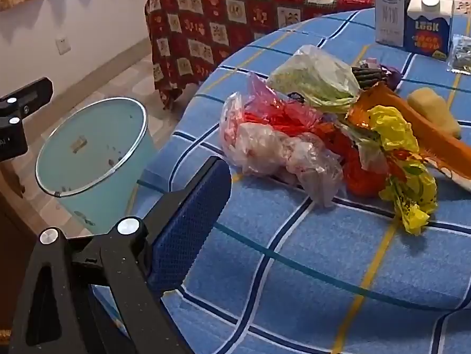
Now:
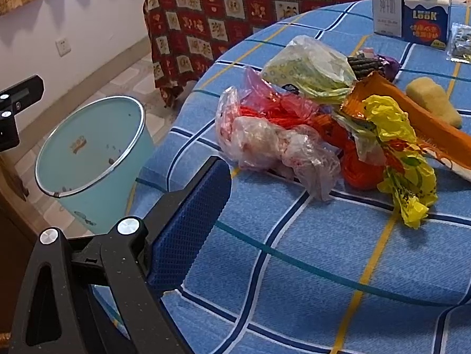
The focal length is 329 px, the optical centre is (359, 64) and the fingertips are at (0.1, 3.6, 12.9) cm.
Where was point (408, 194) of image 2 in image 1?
[409, 202]
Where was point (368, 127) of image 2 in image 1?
[371, 136]
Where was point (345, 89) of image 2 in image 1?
[349, 98]
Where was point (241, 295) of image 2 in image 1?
[242, 298]
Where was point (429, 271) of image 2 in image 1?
[428, 276]
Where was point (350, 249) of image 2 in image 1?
[351, 254]
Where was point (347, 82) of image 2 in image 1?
[352, 91]
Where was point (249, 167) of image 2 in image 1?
[253, 172]
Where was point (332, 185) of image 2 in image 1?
[335, 192]
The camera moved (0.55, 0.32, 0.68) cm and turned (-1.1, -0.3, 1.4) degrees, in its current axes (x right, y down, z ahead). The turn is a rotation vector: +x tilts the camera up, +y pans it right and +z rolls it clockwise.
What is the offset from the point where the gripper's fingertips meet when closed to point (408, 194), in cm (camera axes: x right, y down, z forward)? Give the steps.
Match in image 1: (409, 202)
Lens distortion: too large to triangulate
Depth by eye: about 23.5 cm
Right of the camera: about 3.7 cm
Down from the camera: about 10.0 cm
From the fingertips = (right, down, depth) - fingertips = (3.7, 10.0, 23.5) - (0.1, 3.6, 12.9) = (3.6, 6.4, 10.6) cm
Between the fingers? no
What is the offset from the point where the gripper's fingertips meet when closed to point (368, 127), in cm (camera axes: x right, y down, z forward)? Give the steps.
Match in image 1: (371, 136)
Lens distortion: small
Without the rotation = (371, 136) rotated by (1.1, 0.3, -1.4) degrees = (374, 129)
Shift in x = 374 - 368 = 6 px, too small to triangulate
Depth by eye: about 26.4 cm
Right of the camera = (x - centre x) * depth / focal length = (368 - 359) * 26.4 / 329 = 0.7 cm
Down from the camera = (y - centre y) * depth / focal length = (127 - 64) * 26.4 / 329 = 5.1 cm
From the fingertips = (right, down, depth) - fingertips = (0.7, 5.1, 26.4) - (0.1, 3.6, 12.9) = (0.6, 1.5, 13.5) cm
Between the fingers? no
